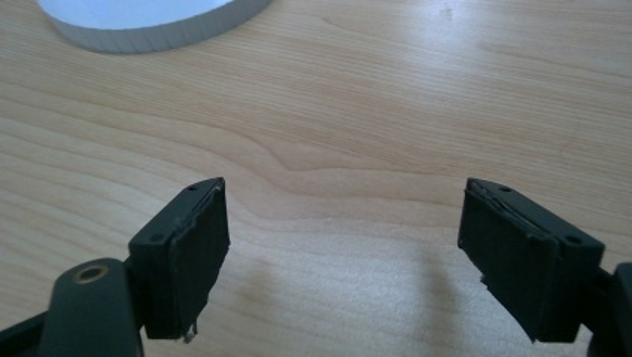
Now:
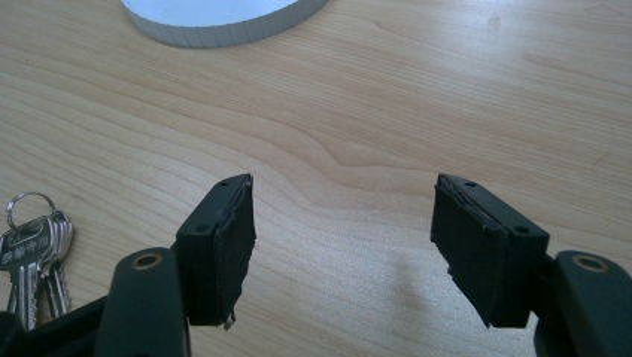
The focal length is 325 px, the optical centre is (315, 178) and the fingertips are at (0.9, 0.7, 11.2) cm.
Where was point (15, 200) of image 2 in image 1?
out of view
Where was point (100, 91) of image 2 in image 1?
[13, 105]
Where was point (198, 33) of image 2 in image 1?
[128, 36]
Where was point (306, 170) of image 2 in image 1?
[248, 178]
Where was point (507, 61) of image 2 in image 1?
[462, 51]
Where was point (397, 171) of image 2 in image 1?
[351, 173]
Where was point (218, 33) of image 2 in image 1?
[150, 35]
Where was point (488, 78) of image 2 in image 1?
[444, 68]
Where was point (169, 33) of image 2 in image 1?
[95, 38]
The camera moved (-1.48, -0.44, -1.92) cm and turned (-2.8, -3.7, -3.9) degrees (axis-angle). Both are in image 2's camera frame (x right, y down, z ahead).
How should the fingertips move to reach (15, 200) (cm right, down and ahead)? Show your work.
Match in image 1: out of view, so can't triangulate
Depth by eye ≈ 15.9 cm
Right of the camera = (x - centre x) * depth / focal length = (15 - 315) * 15.9 / 325 = -14.7 cm
Down from the camera = (y - centre y) * depth / focal length = (200 - 178) * 15.9 / 325 = 1.1 cm
Offset = (right, down, depth) - fingertips = (-14.7, 1.1, 15.9) - (0.9, 0.7, 11.2) = (-15.6, 0.4, 4.7) cm
If I closed now, would that point be between the fingertips? no
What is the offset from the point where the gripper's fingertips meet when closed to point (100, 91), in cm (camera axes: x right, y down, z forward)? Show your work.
Match in image 1: (13, 105)
Lens distortion: small
Without the rotation = (13, 105) rotated by (2.8, 3.7, 3.9) degrees = (52, 74)
Parallax in x = 52 - 100 = -48 px
Pixels from centre = 52 - 315 = -263 px
Depth = (focal length * move right - pixels from centre * move ahead) / parallax = (325 * (-1.48) - (-263) * (-1.92)) / (-48) = (-481 - 504.96) / (-48) = -985.96 / (-48) = 20.5 cm
Right of the camera = (x - centre x) * depth / focal length = (100 - 315) * 20.5 / 325 = -13.6 cm
Down from the camera = (y - centre y) * depth / focal length = (91 - 178) * 20.5 / 325 = -5.5 cm
Offset = (right, down, depth) - fingertips = (-13.6, -5.5, 20.5) - (0.9, 0.7, 11.2) = (-14.5, -6.2, 9.3) cm
If I closed now, would that point be between the fingertips? no
